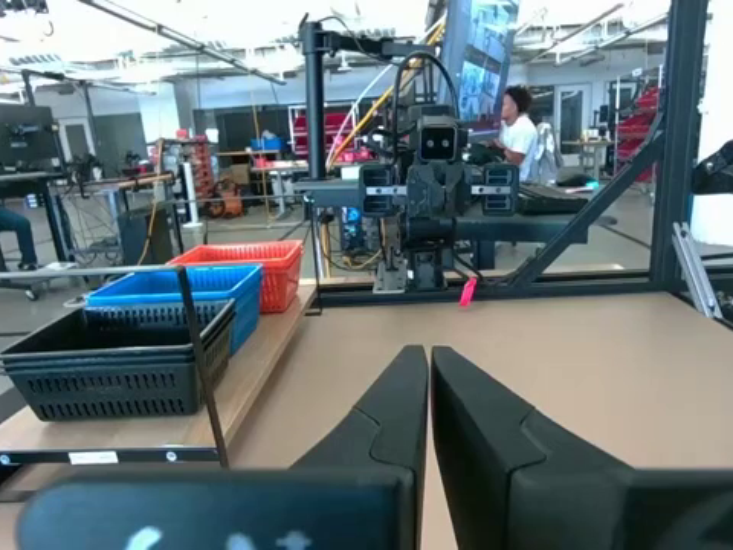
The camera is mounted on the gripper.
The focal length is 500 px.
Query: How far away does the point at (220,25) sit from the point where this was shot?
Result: 3.959 m
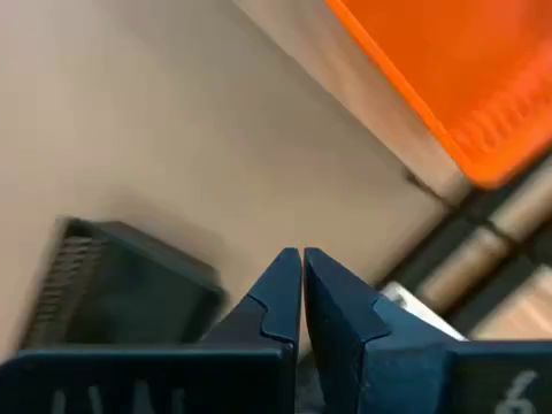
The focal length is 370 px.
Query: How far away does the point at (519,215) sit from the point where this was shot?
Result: 0.254 m
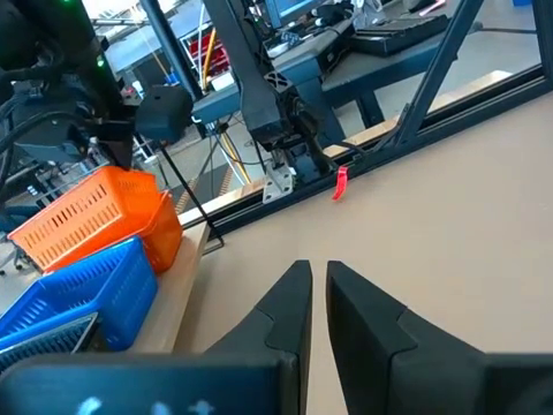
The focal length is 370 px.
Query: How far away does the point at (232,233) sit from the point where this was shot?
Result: 0.602 m
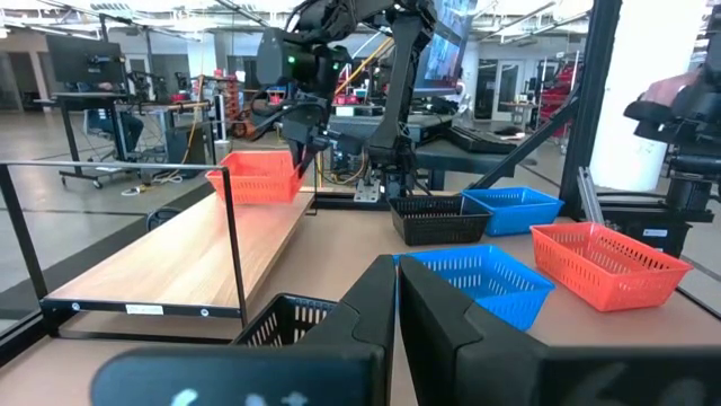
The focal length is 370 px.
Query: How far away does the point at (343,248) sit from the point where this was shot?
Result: 0.602 m
